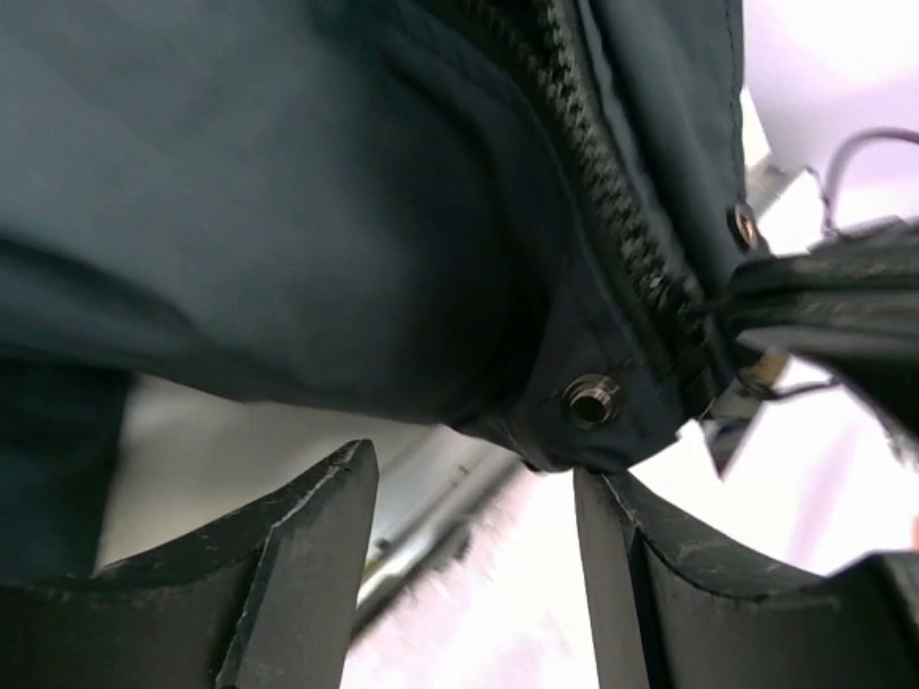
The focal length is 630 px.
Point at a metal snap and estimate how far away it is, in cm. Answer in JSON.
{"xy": [594, 396], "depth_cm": 11.2}
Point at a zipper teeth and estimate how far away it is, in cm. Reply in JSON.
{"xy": [664, 292], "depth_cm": 10.4}
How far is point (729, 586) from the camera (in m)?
0.07
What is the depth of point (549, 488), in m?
0.31
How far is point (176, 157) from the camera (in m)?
0.12
